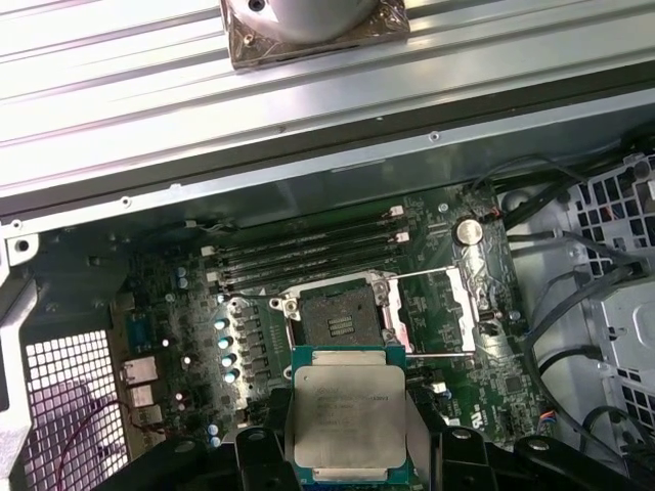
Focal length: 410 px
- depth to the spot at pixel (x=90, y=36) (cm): 36
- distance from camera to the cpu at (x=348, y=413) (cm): 16
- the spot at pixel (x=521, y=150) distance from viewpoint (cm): 26
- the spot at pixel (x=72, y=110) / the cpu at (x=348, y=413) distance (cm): 36
